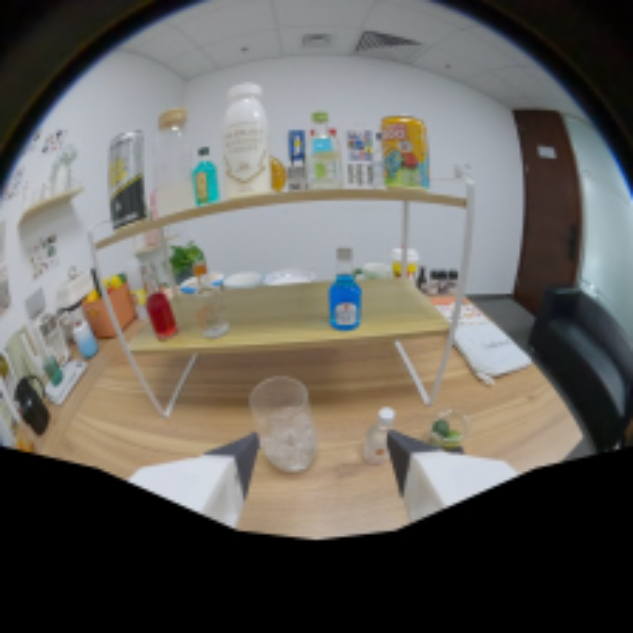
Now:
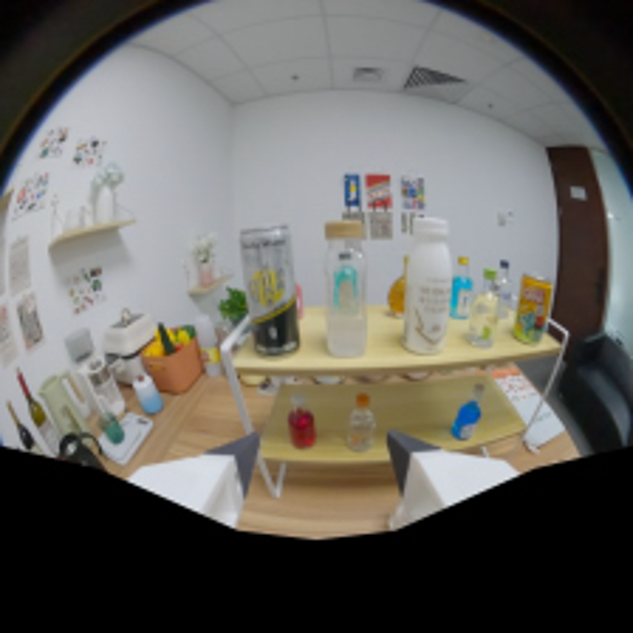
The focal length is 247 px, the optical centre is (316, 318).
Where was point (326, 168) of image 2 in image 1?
[271, 126]
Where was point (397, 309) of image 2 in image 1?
hidden
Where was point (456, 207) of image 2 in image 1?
hidden
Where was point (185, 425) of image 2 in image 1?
[110, 361]
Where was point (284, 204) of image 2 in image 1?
hidden
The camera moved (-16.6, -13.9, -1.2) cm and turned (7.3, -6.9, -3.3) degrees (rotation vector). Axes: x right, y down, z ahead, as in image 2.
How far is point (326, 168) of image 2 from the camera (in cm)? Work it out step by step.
Same point in image 1: (271, 126)
Lens distortion: too large to triangulate
Depth by eye ≈ 173.7 cm
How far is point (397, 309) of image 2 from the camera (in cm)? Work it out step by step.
Same point in image 1: hidden, so can't triangulate
Depth by eye ≈ 36.5 cm
